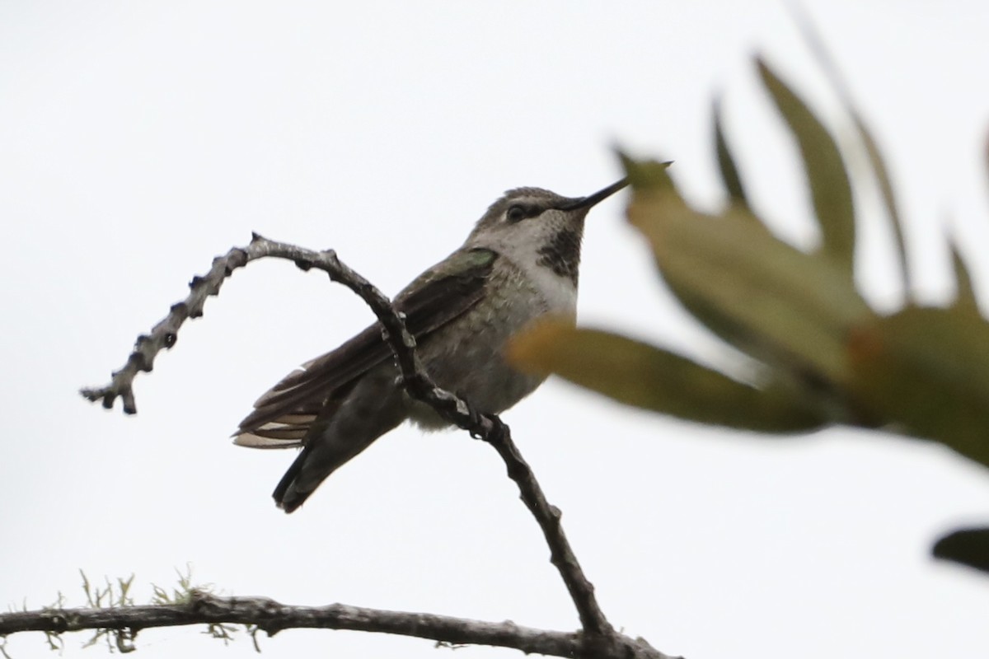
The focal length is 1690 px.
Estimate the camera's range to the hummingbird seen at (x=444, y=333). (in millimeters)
Somewhere near 318 millimeters.
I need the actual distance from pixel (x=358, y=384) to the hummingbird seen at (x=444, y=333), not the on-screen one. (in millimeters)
They're about 19 millimeters apart.
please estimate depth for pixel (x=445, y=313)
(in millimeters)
319 millimeters, roughly.
